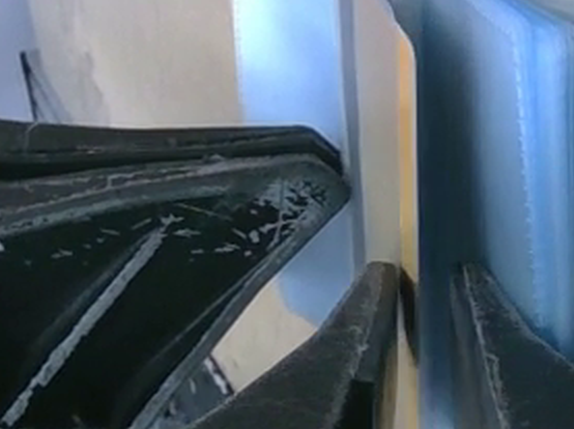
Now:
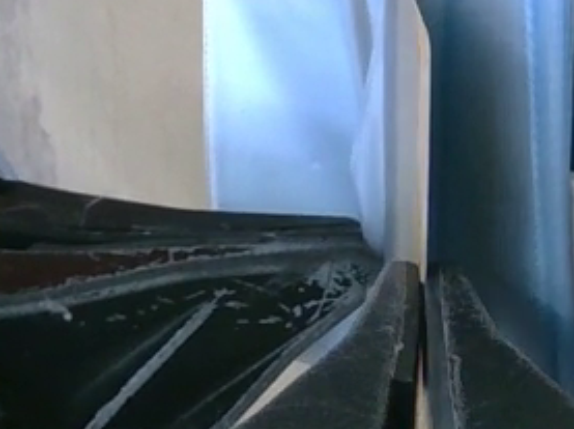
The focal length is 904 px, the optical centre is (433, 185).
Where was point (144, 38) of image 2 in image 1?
[182, 0]
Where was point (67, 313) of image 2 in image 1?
moved
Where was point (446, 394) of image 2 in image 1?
on the gripper
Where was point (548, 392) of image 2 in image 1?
on the gripper
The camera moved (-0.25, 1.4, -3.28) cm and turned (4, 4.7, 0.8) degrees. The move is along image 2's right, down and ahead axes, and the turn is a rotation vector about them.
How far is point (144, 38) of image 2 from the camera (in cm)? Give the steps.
Match in image 1: (182, 0)
Lens distortion: small
Corrected for the turn = (182, 0) rotated by (-4, -4.7, -0.8) degrees = (101, 65)
Shift in x = 101 − 144 = -43 px
Pixels from centre = 101 − 433 = -332 px
Depth = (focal length × move right − pixels from centre × move ahead) / shift = (904 × (-0.25) − (-332) × (-3.28)) / (-43) = (-226 − 1088.96) / (-43) = -1314.96 / (-43) = 30.6 cm
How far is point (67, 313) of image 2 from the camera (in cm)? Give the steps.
Match in image 1: it moved, so can't triangulate
Estimated depth ≈ 16.5 cm
